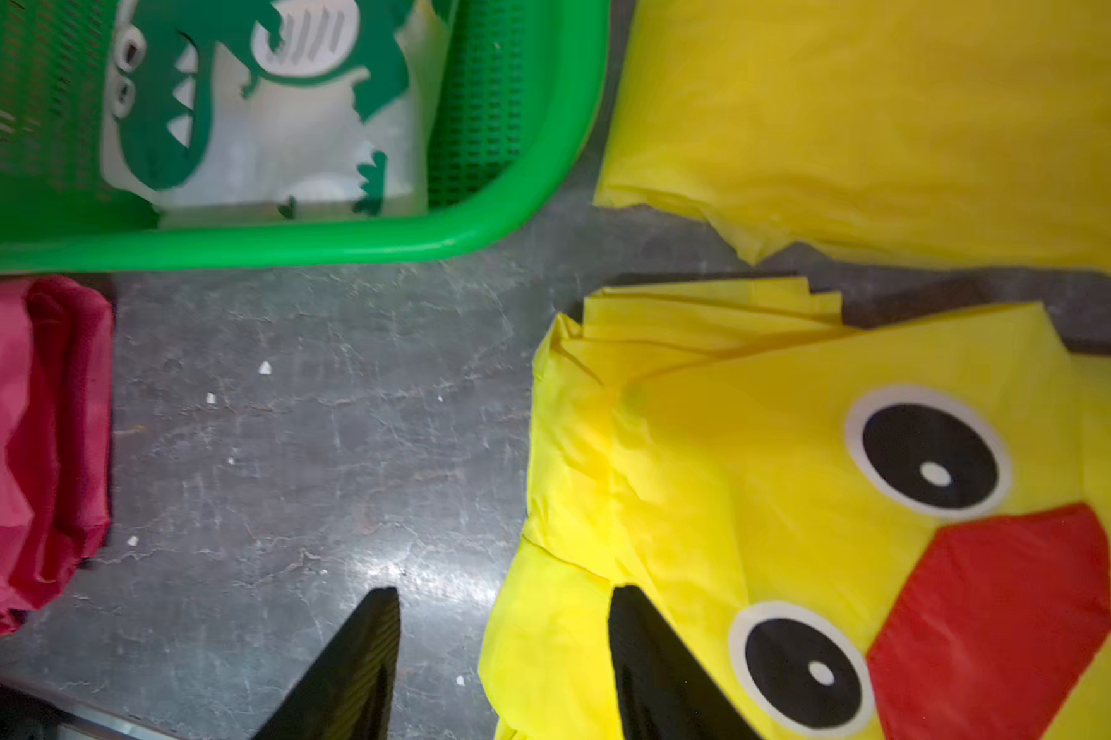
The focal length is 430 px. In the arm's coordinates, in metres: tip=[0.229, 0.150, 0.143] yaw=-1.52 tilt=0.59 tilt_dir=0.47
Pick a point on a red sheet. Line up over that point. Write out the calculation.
Red sheet: pixel (6, 351)
Going straight down, the gripper lands at: (565, 501)
Error right in the image ≈ -0.368 m
Error up in the image ≈ 0.076 m
Image right, in the arm's axes = (cos(yaw), sin(yaw)) = (cos(-1.52), sin(-1.52)) = (0.051, -0.999)
Image up, in the arm's axes = (-sin(yaw), cos(yaw)) = (0.999, 0.051)
Move = error right · image right + error up · image up = -0.368 · (0.051, -0.999) + 0.076 · (0.999, 0.051) = (0.057, 0.372) m
New position = tip + move = (0.229, 0.150) + (0.057, 0.372) = (0.286, 0.522) m
Length of the move = √(0.057² + 0.372²) = 0.376 m
Lined up already (within 0.02 m)? 0.376 ≥ 0.02, so no
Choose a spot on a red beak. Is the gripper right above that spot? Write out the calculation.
Red beak: pixel (987, 643)
Going straight down, the gripper lands at: (565, 501)
Error right in the image ≈ 0.170 m
Error up in the image ≈ -0.044 m
Image right, in the arm's axes = (cos(yaw), sin(yaw)) = (cos(-1.52), sin(-1.52)) = (0.051, -0.999)
Image up, in the arm's axes = (-sin(yaw), cos(yaw)) = (0.999, 0.051)
Move = error right · image right + error up · image up = 0.170 · (0.051, -0.999) + (-0.044) · (0.999, 0.051) = (-0.035, -0.172) m
New position = tip + move = (0.229, 0.150) + (-0.035, -0.172) = (0.194, -0.022) m
Length of the move = √((-0.035)² + (-0.172)²) = 0.176 m
Lined up (within 0.02 m)? 0.176 ≥ 0.02, so no
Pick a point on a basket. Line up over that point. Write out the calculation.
Basket: pixel (14, 203)
Going straight down, the gripper lands at: (565, 501)
Error right in the image ≈ -0.329 m
Error up in the image ≈ 0.158 m
Image right, in the arm's axes = (cos(yaw), sin(yaw)) = (cos(-1.52), sin(-1.52)) = (0.051, -0.999)
Image up, in the arm's axes = (-sin(yaw), cos(yaw)) = (0.999, 0.051)
Move = error right · image right + error up · image up = -0.329 · (0.051, -0.999) + 0.158 · (0.999, 0.051) = (0.141, 0.337) m
New position = tip + move = (0.229, 0.150) + (0.141, 0.337) = (0.370, 0.487) m
Length of the move = √(0.141² + 0.337²) = 0.365 m
Lined up already (within 0.02 m)? 0.365 ≥ 0.02, so no
